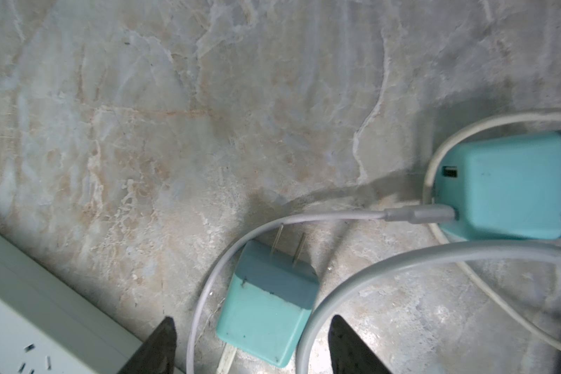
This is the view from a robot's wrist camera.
Input: Should a stitched panorama frame go on the right or left edge to reveal more space on the side of the gripper opposite the white power strip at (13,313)?
Output: right
Input: Wiping the photo from its right edge toward its left edge, which gets reached sooner, the teal wall adapter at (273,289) or the white power strip?
Output: the teal wall adapter
